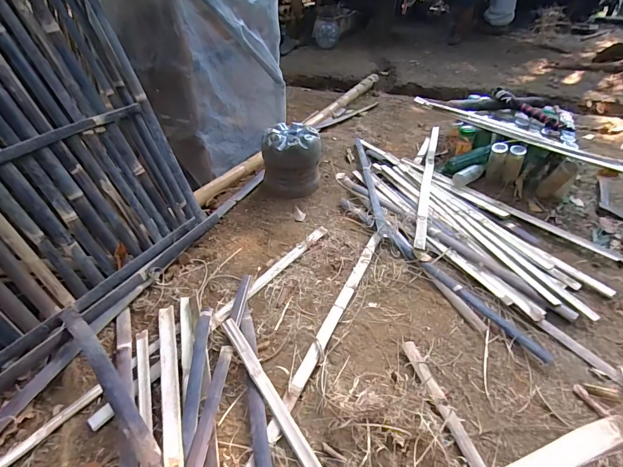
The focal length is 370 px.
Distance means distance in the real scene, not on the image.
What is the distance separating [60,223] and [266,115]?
51.16 inches

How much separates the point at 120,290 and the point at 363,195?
3.105ft

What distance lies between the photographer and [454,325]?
101.9 cm

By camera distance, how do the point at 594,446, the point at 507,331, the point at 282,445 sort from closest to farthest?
the point at 594,446 → the point at 282,445 → the point at 507,331

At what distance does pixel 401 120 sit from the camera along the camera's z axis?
2306mm

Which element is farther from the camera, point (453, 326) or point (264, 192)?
point (264, 192)

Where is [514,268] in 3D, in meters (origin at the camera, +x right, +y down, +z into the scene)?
(0.640, 0.111, 1.161)

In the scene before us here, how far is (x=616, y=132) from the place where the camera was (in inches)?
85.01

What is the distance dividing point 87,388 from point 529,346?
3.755ft

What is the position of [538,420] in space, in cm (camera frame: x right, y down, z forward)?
(50.2, 41.2, 81.2)

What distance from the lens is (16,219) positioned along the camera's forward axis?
3.242 feet

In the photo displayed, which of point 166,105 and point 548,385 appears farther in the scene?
point 166,105

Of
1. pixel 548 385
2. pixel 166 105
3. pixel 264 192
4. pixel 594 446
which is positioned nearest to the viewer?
pixel 594 446

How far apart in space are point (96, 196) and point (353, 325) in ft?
2.859

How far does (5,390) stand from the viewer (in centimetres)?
93.6

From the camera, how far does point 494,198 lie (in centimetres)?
145.7

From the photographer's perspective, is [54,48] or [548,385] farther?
[54,48]

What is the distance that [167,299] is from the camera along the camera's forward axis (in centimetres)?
112.6

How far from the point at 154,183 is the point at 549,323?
1.299 metres

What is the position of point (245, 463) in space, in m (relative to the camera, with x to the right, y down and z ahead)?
(-0.134, 0.465, 0.744)

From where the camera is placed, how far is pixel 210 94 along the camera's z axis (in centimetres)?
157.9

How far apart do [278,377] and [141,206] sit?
740mm

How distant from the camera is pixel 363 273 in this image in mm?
1181
